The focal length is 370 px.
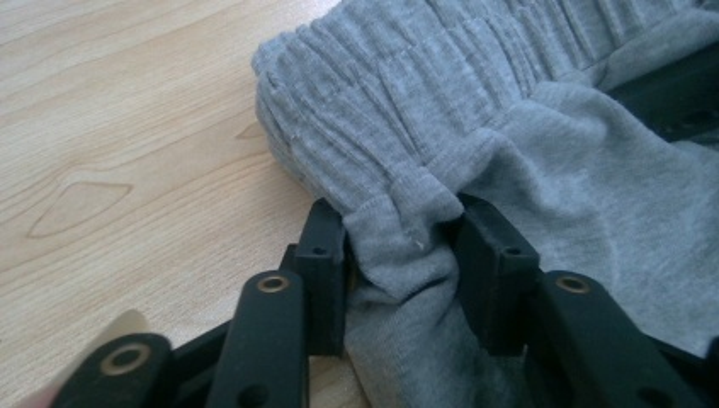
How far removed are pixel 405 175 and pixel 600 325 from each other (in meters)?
0.047

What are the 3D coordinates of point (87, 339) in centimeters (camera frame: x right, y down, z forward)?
(-7.3, 3.6, 9.9)

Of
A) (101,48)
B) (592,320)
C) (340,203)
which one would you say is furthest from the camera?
(101,48)

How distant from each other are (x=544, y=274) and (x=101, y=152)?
13.9 centimetres

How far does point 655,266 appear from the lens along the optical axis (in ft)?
0.311

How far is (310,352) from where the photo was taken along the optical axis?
0.077 m

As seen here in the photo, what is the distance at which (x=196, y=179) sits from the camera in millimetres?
122

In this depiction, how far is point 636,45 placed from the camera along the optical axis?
97 mm

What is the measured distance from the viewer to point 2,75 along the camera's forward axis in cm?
13.8

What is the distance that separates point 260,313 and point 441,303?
4.3cm

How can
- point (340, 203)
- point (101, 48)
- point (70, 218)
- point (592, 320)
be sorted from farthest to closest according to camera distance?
point (101, 48)
point (70, 218)
point (340, 203)
point (592, 320)

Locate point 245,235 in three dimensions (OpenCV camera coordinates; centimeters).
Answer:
(-3.5, 1.0, 11.4)

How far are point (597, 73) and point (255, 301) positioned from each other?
0.107m

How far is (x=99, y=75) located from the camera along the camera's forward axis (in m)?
0.140

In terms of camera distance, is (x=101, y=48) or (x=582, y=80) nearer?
(x=582, y=80)

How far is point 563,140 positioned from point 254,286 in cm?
8.4

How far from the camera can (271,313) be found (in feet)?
0.208

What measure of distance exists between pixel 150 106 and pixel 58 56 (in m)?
0.047

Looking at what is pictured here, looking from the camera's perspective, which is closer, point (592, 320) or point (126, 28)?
point (592, 320)

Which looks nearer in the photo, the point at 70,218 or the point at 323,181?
the point at 323,181

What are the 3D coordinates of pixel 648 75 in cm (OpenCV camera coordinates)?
(7.6, -3.4, 9.6)

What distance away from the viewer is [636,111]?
0.316 feet

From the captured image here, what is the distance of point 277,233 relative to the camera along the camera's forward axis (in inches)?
4.51
